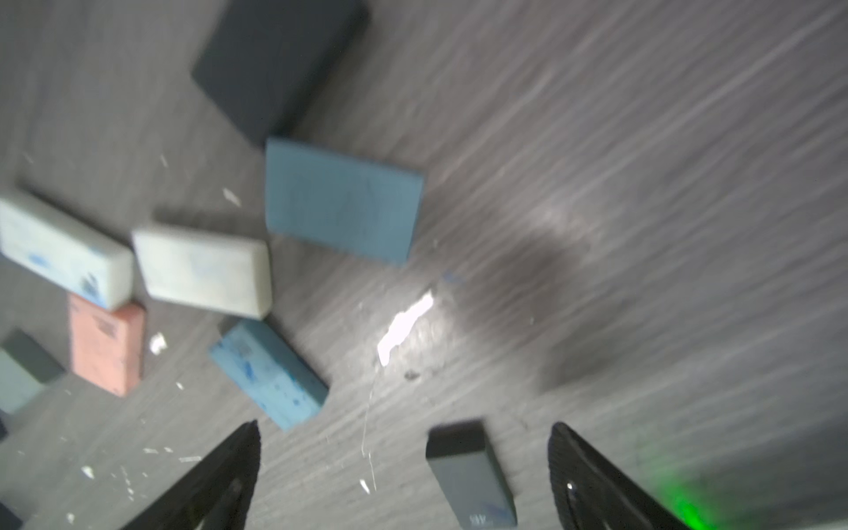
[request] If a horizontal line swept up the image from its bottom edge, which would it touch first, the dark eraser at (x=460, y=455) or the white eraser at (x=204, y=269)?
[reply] The dark eraser.
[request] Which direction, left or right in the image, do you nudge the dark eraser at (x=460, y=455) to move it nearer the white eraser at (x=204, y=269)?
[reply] Left.
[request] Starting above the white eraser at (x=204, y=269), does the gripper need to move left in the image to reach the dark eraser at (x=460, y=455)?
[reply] No.
